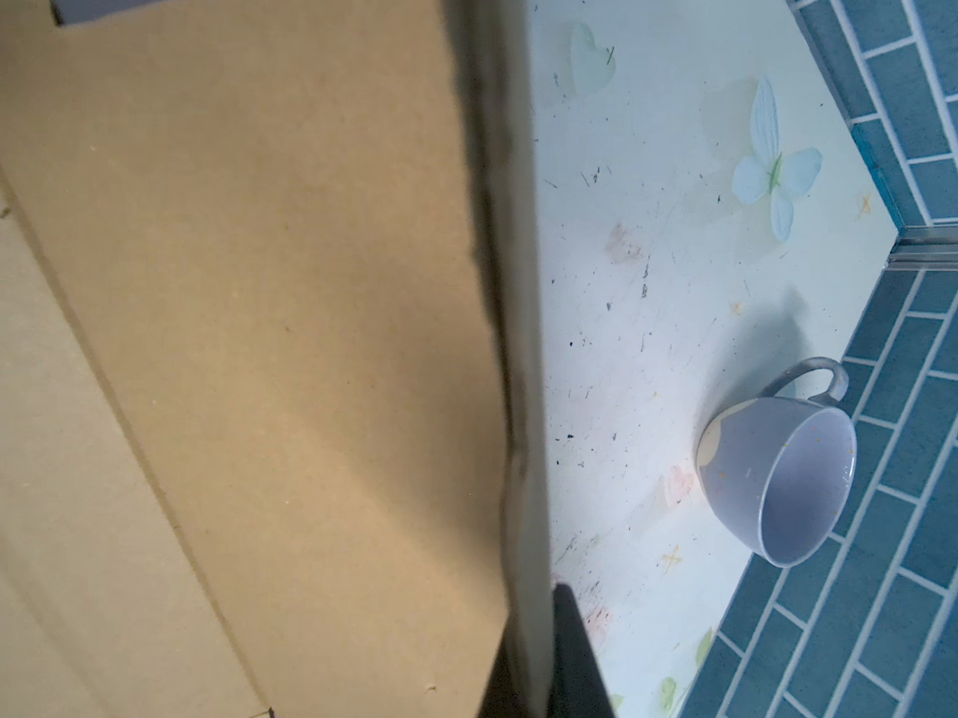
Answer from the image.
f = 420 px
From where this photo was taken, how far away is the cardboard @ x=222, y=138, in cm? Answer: About 9.1 cm.
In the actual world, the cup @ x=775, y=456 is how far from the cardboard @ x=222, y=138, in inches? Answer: About 12.5 in.
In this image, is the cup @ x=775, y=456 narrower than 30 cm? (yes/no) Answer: Yes.
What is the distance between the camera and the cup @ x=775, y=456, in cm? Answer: About 28.6 cm.
